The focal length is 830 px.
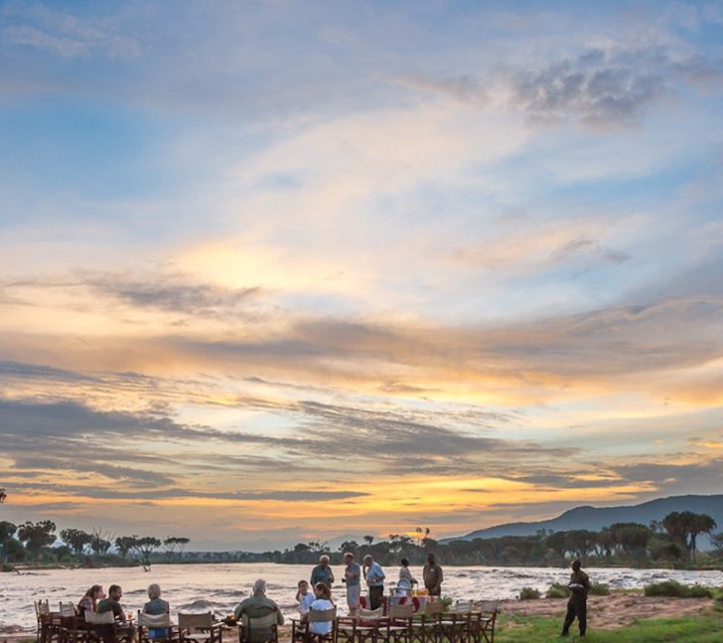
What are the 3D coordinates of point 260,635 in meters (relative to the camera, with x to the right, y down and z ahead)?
(-2.04, 6.37, 16.79)

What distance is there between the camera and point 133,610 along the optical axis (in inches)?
1392

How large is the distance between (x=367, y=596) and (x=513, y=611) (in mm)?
10303

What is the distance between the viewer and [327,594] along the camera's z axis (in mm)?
18687

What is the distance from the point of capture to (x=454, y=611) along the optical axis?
64.4 feet

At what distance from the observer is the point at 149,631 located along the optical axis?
57.0 ft

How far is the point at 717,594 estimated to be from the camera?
34.4 m

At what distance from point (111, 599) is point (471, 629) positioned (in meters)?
8.30

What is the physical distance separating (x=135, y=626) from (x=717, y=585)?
1512 inches

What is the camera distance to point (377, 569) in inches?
846

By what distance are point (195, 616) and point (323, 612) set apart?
2583 millimetres

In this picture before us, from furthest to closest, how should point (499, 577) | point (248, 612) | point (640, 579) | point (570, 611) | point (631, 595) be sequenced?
1. point (499, 577)
2. point (640, 579)
3. point (631, 595)
4. point (570, 611)
5. point (248, 612)

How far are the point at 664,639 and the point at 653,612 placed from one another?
9.39 metres

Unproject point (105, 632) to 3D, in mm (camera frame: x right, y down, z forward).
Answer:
(-5648, 6871, 18286)

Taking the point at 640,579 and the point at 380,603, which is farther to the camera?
the point at 640,579

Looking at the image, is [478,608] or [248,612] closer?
[248,612]

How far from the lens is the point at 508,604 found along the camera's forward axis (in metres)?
34.4

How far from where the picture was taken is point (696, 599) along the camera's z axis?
33187 millimetres

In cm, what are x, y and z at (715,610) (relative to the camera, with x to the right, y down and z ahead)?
(1160, 948, 2718)

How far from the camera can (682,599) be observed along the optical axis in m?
33.2

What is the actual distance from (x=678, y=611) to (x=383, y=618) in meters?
14.4

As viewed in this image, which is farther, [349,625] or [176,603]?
[176,603]

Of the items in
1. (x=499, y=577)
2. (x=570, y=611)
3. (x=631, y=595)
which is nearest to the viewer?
(x=570, y=611)
